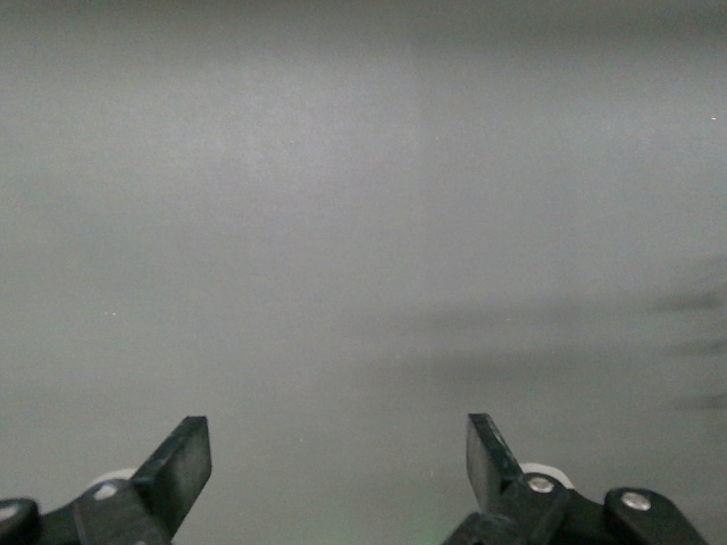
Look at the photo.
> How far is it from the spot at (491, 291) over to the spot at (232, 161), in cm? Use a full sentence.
distance from the spot at (491, 291) to the spot at (232, 161) is roughly 37.7 centimetres
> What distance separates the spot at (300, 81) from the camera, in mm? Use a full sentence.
The range from the camera to the spot at (300, 81) is 543 millimetres.
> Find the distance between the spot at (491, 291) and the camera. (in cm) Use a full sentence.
Measured from the camera, the spot at (491, 291) is 58.6 centimetres away.
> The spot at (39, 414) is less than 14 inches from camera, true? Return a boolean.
false
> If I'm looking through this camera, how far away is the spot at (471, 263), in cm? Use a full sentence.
Along the camera's viewing axis, the spot at (471, 263) is 58.0 centimetres out.
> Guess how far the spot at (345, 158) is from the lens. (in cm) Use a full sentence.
Looking through the camera, the spot at (345, 158) is about 55.9 centimetres away.
